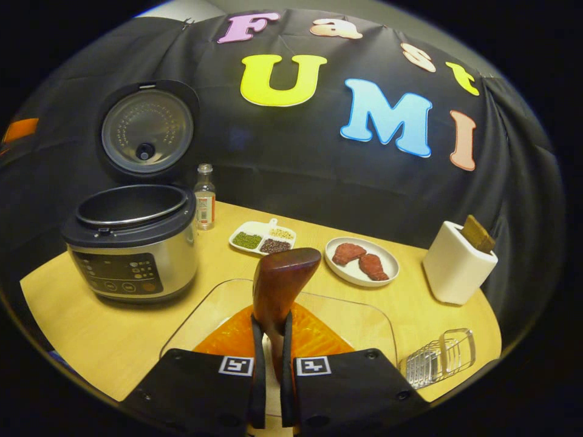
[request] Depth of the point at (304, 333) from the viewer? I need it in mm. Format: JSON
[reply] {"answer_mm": 91}
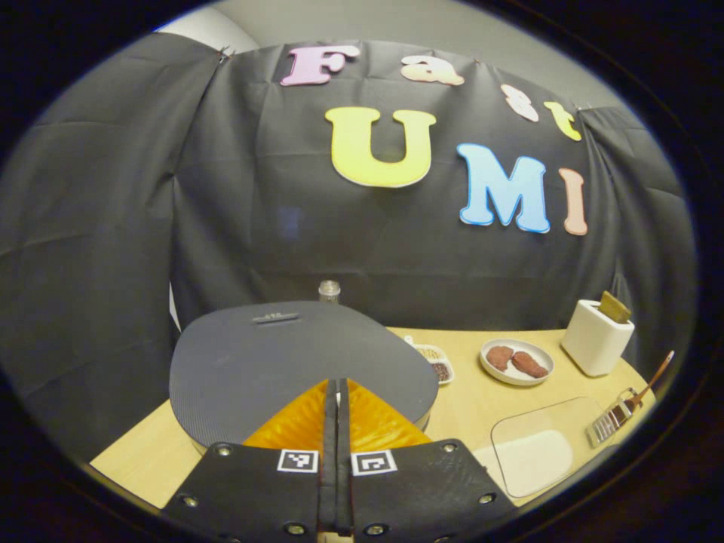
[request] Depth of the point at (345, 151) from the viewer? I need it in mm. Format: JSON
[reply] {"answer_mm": 652}
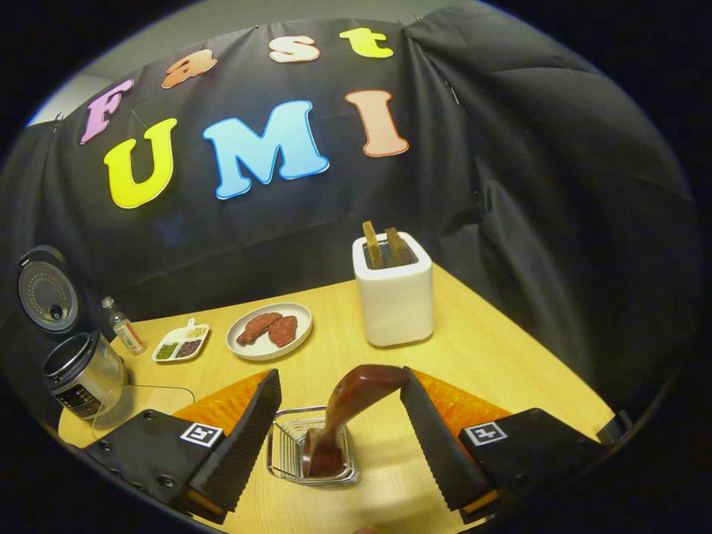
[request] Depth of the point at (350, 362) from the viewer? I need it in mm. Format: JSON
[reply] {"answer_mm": 381}
